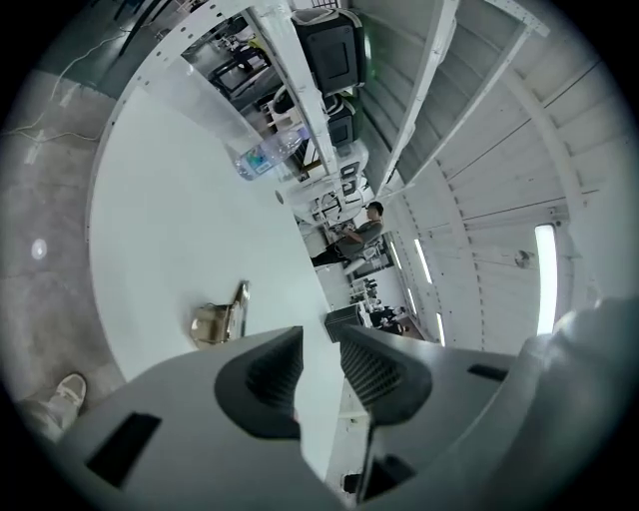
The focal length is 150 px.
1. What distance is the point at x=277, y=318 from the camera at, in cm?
Close to 28.3 cm.
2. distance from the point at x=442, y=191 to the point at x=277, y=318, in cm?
Straight line: 309.1 cm.
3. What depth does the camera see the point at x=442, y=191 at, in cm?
I'd say 206.4 cm.
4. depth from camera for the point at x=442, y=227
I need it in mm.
The point at x=442, y=227 sits about 2559 mm away.
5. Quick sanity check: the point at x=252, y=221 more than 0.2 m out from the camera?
Yes.
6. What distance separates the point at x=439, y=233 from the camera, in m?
That's 2.751 m.
